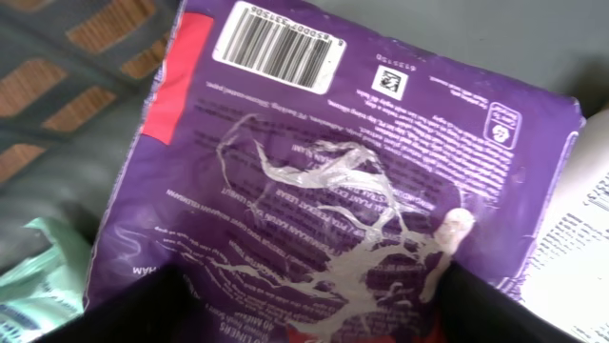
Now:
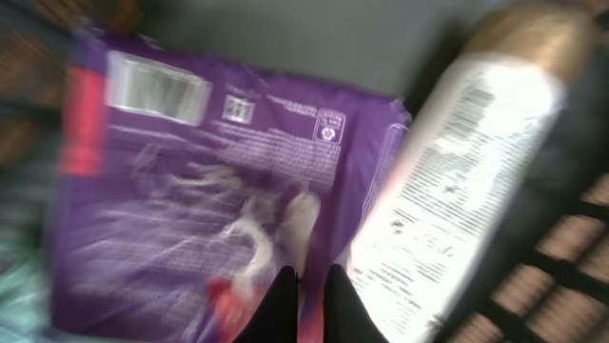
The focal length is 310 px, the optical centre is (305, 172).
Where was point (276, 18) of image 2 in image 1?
[398, 24]
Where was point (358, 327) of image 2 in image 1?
on the gripper
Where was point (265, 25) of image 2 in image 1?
[384, 30]
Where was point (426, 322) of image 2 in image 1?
out of view
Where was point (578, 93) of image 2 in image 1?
out of view
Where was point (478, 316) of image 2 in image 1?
out of view
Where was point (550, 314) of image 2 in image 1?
out of view
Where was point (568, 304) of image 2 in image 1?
out of view
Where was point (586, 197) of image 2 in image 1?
out of view
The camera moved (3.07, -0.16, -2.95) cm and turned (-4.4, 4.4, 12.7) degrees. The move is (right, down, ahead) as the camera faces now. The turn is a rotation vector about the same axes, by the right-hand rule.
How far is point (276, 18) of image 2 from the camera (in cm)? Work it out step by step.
In image 1: (398, 24)
Lens distortion: small
Without the rotation = (398, 24) rotated by (4.4, -4.4, -12.7) degrees = (338, -19)
Shift in x = 338 − 276 = 62 px
Pixels from centre = 338 − 305 = 33 px
Depth = (focal length × move right − pixels from centre × move ahead) ÷ shift = (310 × 3.07 − 33 × (-2.95)) ÷ 62 = (951.7 − (-97.35)) ÷ 62 = 1049.05 ÷ 62 = 16.9 cm
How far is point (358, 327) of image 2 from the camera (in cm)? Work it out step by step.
In image 1: it moves with the camera, so can't triangulate
Depth ≈ 6.1 cm
